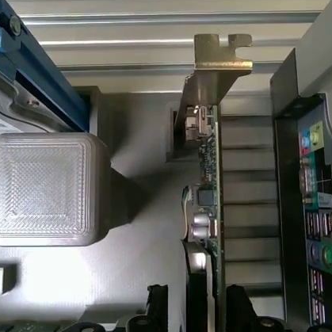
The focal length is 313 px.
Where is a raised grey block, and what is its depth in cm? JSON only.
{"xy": [42, 190], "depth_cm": 7.6}
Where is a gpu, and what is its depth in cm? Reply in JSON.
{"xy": [205, 214], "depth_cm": 14.4}
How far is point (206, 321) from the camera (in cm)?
13.6
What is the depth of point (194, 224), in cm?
15.1
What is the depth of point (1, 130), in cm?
15.9
